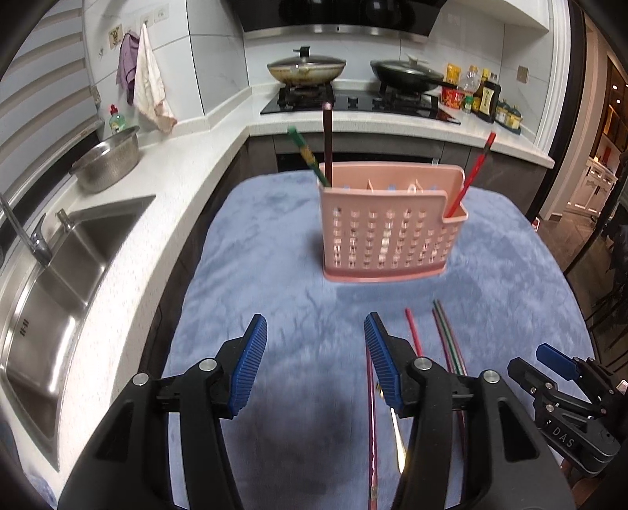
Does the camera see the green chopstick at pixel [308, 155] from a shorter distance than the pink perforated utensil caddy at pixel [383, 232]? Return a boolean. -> True
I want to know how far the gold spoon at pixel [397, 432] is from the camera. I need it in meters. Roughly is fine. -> Somewhere near 0.19 m.
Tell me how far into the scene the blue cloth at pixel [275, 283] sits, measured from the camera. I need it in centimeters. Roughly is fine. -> Looks like 33 cm.
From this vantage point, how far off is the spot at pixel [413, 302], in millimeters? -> About 299 mm.
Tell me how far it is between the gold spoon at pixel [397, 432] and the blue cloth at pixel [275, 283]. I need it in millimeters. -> approx 247 mm
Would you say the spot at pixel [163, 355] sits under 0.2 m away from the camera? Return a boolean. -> False
